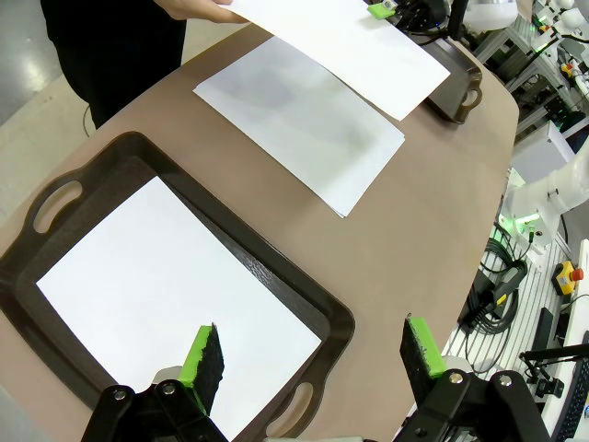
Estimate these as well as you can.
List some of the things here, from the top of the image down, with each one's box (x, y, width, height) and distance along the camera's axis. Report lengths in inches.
1. dark brown serving tray: [412, 37, 70, 87], 26.3 in
2. dark brown serving tray: [0, 133, 354, 309], 15.6 in

